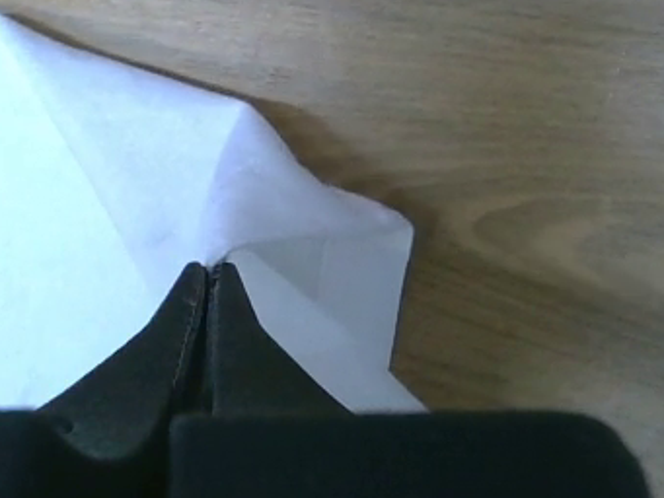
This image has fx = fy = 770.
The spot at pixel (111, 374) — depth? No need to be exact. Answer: 9 cm.
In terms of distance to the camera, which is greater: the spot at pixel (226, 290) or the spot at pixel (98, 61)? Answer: The spot at pixel (98, 61).
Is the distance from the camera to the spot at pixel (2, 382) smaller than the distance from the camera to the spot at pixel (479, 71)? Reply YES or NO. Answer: NO.
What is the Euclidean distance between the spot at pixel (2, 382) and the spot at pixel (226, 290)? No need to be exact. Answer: 14 cm.
